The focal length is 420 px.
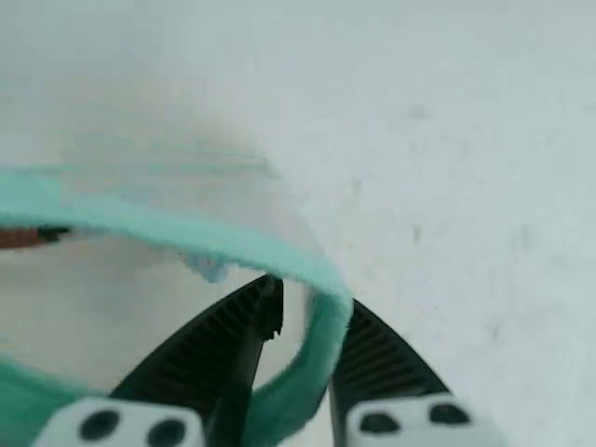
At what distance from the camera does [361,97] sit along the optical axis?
28.7 cm

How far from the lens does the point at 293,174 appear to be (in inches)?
11.23

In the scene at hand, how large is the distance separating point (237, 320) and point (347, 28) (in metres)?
0.244

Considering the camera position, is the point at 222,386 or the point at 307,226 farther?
the point at 307,226

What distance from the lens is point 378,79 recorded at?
288 mm

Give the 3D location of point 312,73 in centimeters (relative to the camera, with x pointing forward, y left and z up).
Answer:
(29.0, -0.4, 10.4)

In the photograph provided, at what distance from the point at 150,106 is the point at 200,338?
23.1cm

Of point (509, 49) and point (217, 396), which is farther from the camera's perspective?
point (509, 49)

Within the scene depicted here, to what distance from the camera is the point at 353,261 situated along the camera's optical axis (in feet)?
0.920

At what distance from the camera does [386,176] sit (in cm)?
28.3

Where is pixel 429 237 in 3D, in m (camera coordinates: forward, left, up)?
(0.280, -0.082, -0.009)

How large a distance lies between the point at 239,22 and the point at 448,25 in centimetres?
14.4

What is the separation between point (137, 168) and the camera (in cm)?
27.5

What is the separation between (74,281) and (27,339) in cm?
5.0

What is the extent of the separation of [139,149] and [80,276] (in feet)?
0.312

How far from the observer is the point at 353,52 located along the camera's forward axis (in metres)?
0.290

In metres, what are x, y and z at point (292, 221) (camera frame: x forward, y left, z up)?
(0.280, 0.009, 0.002)

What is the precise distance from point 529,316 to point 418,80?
0.567ft

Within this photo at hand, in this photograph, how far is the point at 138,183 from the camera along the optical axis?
275 mm

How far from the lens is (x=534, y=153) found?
0.281 metres

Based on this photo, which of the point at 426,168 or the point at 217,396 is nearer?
the point at 217,396
